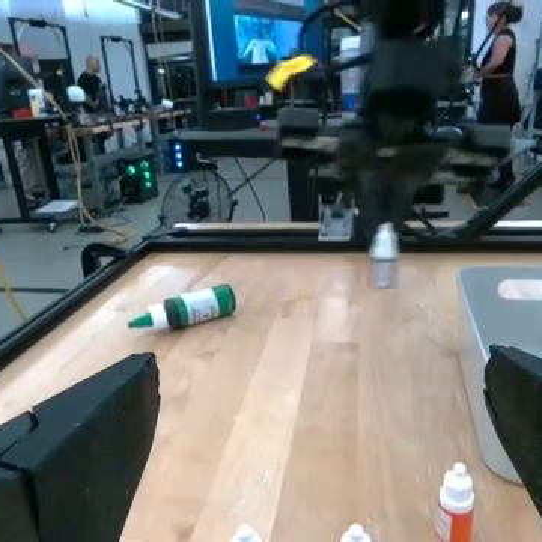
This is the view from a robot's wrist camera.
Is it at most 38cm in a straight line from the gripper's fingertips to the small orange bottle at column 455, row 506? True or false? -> True.
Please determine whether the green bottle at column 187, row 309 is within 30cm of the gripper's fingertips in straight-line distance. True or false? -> False.
